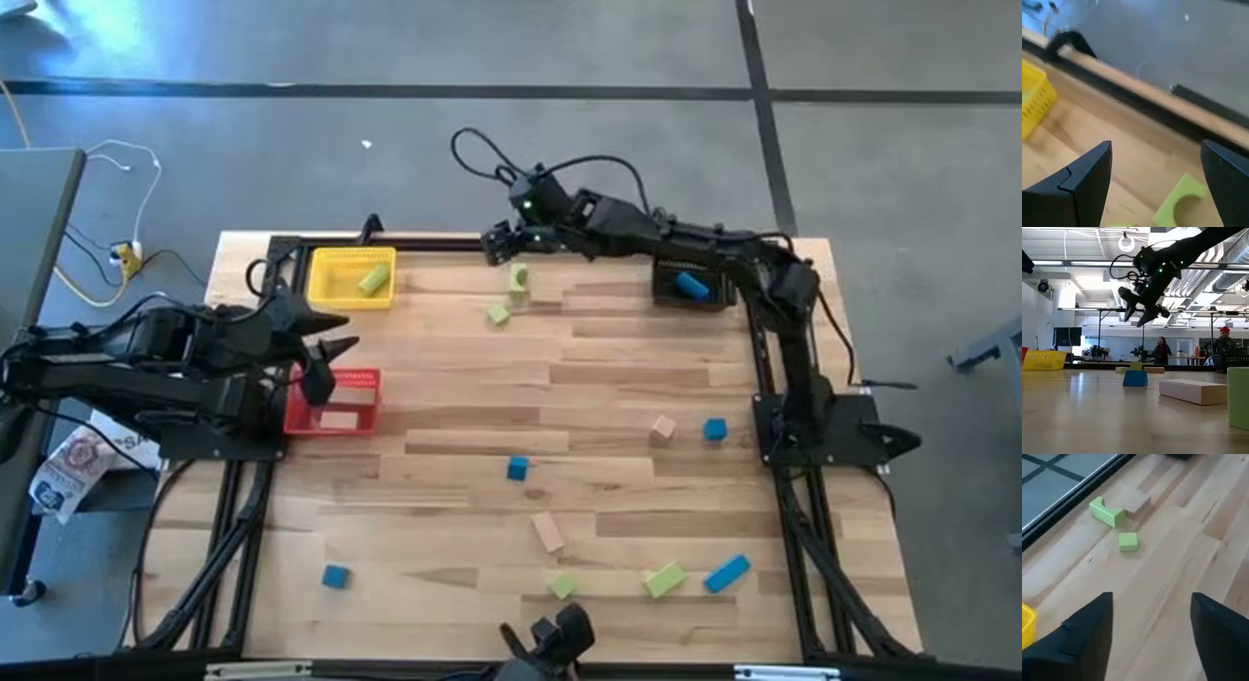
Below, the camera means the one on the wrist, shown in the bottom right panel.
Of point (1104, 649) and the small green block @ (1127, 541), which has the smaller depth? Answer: point (1104, 649)
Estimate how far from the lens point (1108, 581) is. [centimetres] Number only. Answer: 40.0
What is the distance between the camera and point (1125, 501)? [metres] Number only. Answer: 0.515
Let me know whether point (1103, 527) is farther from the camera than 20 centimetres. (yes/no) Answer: yes
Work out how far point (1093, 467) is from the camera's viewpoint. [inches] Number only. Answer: 86.2
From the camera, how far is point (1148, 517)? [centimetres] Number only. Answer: 48.6
